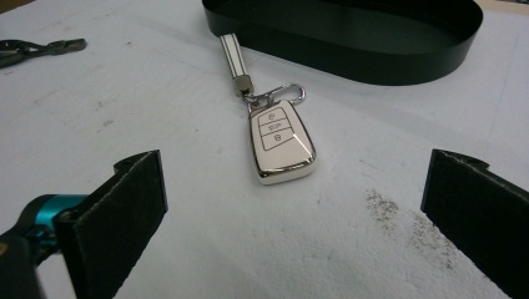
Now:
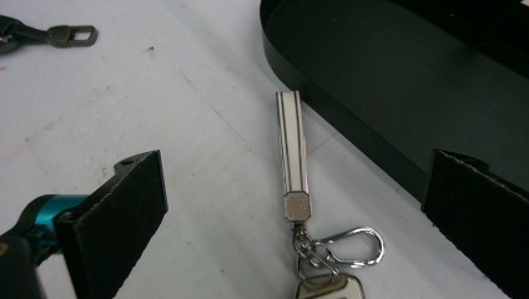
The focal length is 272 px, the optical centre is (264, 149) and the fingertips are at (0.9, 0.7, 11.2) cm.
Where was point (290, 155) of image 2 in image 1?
[234, 61]
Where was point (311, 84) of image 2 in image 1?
[244, 26]
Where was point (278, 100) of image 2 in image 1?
[222, 39]
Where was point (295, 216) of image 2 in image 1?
[242, 87]
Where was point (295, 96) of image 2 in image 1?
[232, 36]
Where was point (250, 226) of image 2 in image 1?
[212, 105]
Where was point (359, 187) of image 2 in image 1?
[284, 72]
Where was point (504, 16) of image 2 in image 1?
out of view
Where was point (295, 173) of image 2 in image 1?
[238, 68]
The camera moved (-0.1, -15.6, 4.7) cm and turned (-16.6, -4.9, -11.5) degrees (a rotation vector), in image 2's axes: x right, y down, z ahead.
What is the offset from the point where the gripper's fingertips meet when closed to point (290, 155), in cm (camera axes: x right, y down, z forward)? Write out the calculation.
Same point in image 1: (234, 61)
Lens distortion: small
With the camera's turn undone = (234, 61) rotated by (16.6, 4.9, 11.5) degrees = (284, -40)
Parallax in y = -40 - 155 = -195 px
Pixels from centre = -40 - 149 = -189 px
Depth = (focal length * move down - pixels from centre * move ahead) / parallax = (272 * (-15.6) - (-189) * 4.7) / (-195) = (-4243.2 - (-888.3)) / (-195) = -3354.9 / (-195) = 17.2 cm
Right of the camera = (x - centre x) * depth / focal length = (290 - 264) * 17.2 / 272 = 1.6 cm
Down from the camera = (y - centre y) * depth / focal length = (155 - 149) * 17.2 / 272 = 0.4 cm
From the fingertips = (right, down, depth) - fingertips = (1.6, 0.4, 17.2) - (0.9, 0.7, 11.2) = (0.7, -0.3, 6.0) cm
Between the fingers? no
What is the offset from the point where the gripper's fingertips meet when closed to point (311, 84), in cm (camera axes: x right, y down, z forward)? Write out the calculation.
Same point in image 1: (244, 26)
Lens distortion: small
With the camera's turn undone = (244, 26) rotated by (16.6, 4.9, 11.5) degrees = (305, -86)
Parallax in y = -86 - 84 = -170 px
Pixels from centre = -86 - 149 = -235 px
Depth = (focal length * move down - pixels from centre * move ahead) / parallax = (272 * (-15.6) - (-235) * 4.7) / (-170) = (-4243.2 - (-1104.5)) / (-170) = -3138.7 / (-170) = 18.5 cm
Right of the camera = (x - centre x) * depth / focal length = (311 - 264) * 18.5 / 272 = 3.2 cm
Down from the camera = (y - centre y) * depth / focal length = (84 - 149) * 18.5 / 272 = -4.4 cm
From the fingertips = (right, down, depth) - fingertips = (3.2, -4.4, 18.5) - (0.9, 0.7, 11.2) = (2.3, -5.1, 7.3) cm
Between the fingers? no
